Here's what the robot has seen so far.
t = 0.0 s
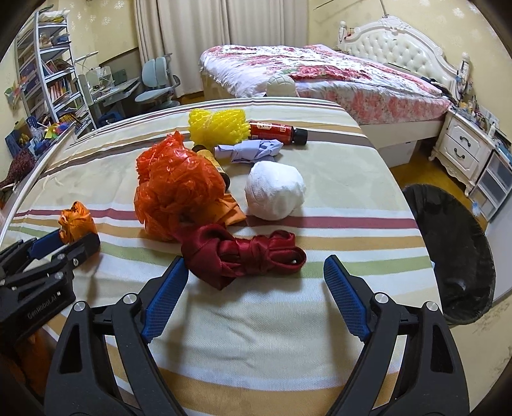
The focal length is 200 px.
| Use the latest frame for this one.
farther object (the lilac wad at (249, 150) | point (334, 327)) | The lilac wad at (249, 150). |
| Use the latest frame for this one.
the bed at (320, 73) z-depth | 563 mm. |
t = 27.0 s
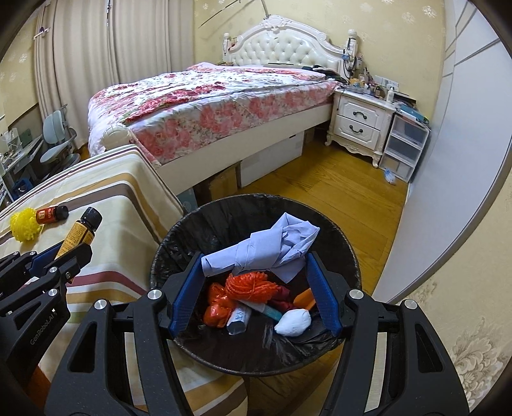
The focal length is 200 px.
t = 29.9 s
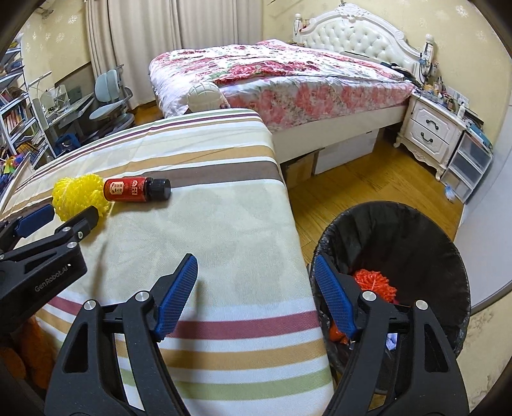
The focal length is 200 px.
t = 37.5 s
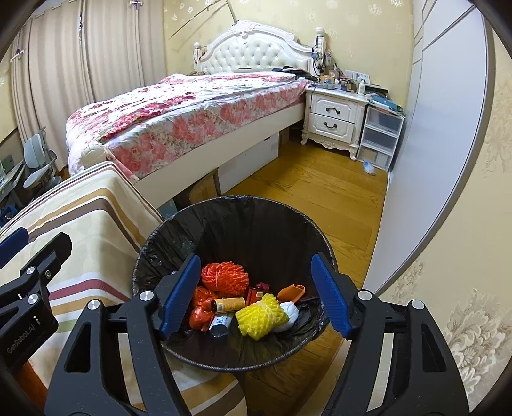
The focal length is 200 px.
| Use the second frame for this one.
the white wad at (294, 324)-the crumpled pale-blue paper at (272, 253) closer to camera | The crumpled pale-blue paper. |
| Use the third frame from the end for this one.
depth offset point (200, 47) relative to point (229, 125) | 1489 mm. |
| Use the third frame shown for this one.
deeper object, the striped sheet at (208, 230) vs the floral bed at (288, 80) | The floral bed. |
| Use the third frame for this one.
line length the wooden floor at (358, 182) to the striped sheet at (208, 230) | 1154 mm. |
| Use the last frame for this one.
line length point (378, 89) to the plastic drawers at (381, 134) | 460 mm. |
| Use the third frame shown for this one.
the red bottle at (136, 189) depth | 154 mm. |
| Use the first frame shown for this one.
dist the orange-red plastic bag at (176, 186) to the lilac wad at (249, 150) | 95 mm. |
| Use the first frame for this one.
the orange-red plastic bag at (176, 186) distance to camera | 116 mm. |
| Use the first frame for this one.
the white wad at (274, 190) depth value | 120 mm. |
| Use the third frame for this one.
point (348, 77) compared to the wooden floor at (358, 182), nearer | Point (348, 77). |
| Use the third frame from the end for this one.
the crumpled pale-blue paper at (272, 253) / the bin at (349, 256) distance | 181 mm. |
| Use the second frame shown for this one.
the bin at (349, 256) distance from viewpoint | 240 mm. |
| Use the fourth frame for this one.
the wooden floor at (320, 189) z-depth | 1240 mm. |
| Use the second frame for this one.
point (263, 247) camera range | 108 mm. |
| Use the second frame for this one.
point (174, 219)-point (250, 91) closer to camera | Point (174, 219). |
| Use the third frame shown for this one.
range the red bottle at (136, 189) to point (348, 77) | 947 mm. |
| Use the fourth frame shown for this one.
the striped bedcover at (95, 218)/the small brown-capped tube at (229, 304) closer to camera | The striped bedcover. |
